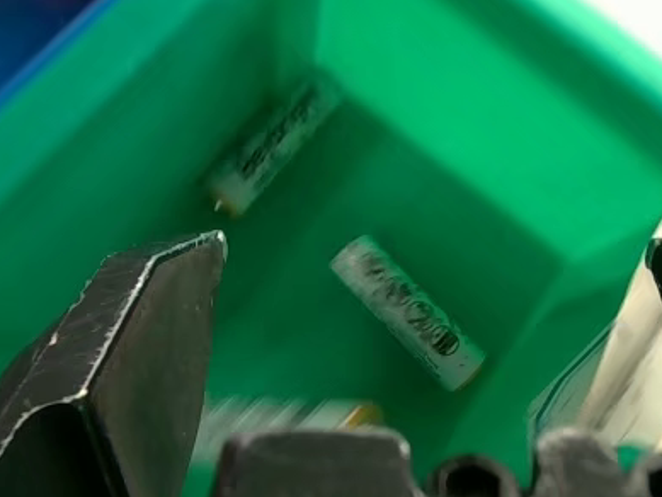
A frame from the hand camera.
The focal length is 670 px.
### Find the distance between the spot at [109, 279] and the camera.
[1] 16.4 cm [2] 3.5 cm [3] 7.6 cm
[3] 7.6 cm

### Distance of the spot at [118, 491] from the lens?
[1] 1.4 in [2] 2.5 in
[2] 2.5 in

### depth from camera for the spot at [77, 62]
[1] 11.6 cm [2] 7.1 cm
[1] 11.6 cm

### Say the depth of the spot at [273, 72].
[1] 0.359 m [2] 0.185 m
[2] 0.185 m

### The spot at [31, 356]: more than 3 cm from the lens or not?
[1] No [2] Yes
[2] Yes

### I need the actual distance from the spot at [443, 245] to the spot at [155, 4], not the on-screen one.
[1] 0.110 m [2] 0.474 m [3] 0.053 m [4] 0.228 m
[1] 0.110 m

